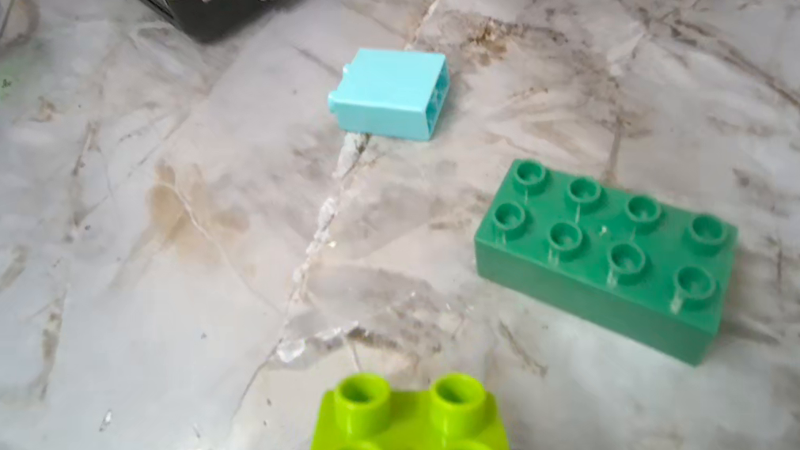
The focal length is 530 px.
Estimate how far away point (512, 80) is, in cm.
21.8
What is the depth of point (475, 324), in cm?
15.5
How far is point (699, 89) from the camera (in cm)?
19.9
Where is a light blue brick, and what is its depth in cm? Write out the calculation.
Position in the image: (387, 97)
Edges: (383, 135), (394, 51)
Size in pixels = sqrt((394 - 383)^2 + (135 - 51)^2) = 85 px
Real size: about 3.4 cm
Depth = focal length * real size / size in pixels = 530 * 3.4 / 85 = 21.2 cm
